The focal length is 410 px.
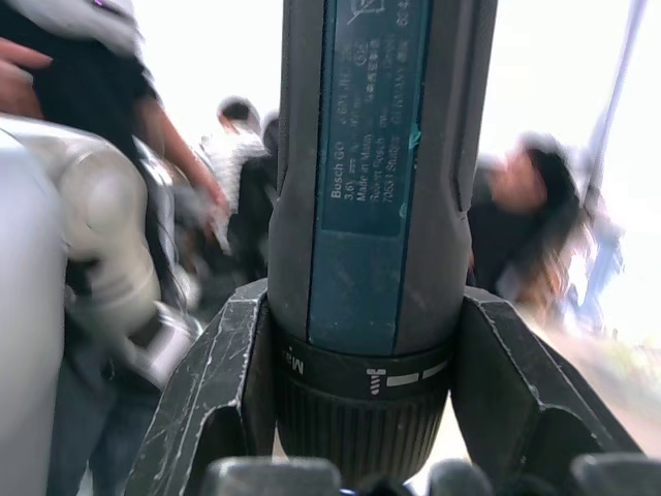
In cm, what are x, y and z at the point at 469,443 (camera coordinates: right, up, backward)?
(2.6, -3.8, -7.7)

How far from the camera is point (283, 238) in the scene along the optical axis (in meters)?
0.071

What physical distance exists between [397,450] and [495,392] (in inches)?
0.99

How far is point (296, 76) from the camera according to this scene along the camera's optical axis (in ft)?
0.211

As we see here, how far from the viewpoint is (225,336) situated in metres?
0.068

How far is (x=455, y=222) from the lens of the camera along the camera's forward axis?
2.66 inches

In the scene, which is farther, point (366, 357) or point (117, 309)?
point (117, 309)

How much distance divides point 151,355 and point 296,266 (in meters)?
0.294

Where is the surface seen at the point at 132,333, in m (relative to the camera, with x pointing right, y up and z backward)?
(-0.151, -0.066, -0.306)

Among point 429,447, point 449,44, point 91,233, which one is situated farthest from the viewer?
point 91,233

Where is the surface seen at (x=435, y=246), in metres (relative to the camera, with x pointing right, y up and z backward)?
(0.017, 0.000, -0.066)

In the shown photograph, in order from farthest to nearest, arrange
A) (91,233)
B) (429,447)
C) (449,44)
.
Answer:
(91,233) > (429,447) > (449,44)

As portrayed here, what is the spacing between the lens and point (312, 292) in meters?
0.069

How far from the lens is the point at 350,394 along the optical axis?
0.072 m

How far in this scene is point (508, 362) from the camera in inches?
2.48

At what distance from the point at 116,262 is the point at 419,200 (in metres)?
0.271

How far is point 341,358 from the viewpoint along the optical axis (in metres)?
0.070

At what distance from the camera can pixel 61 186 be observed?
8.97 inches

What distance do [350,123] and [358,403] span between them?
0.048 meters

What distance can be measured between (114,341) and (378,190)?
0.305 meters

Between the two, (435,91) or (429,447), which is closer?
(435,91)

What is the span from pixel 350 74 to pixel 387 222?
0.023 meters

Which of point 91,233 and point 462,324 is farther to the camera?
point 91,233
